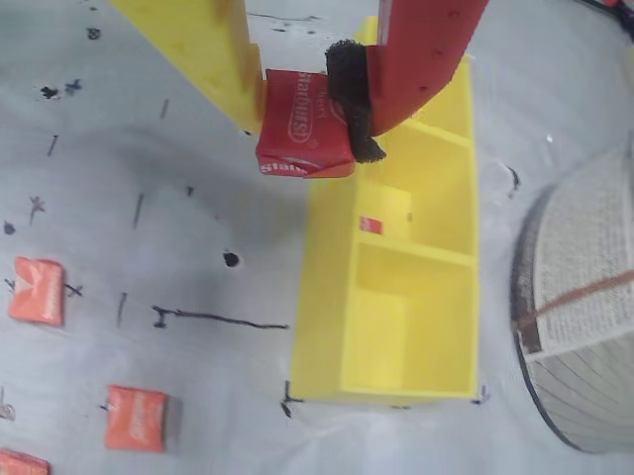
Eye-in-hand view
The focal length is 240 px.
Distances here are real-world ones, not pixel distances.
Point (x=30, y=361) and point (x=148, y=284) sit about 3 inches from each other.
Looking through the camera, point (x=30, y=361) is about 6 inches away.
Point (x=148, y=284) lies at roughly 7 inches from the camera.
